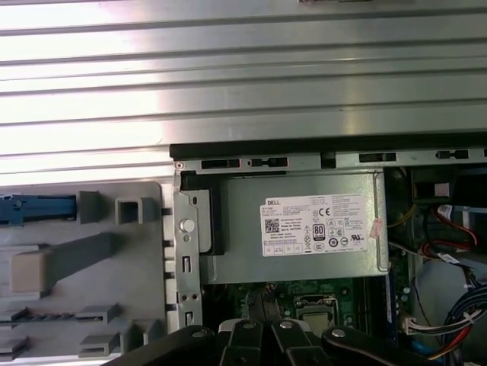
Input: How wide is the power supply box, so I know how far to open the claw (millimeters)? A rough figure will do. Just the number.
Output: 76
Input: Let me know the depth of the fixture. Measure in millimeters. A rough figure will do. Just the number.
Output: 342
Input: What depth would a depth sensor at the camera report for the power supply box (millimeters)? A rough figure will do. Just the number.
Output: 220
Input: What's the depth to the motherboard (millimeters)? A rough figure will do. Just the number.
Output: 357
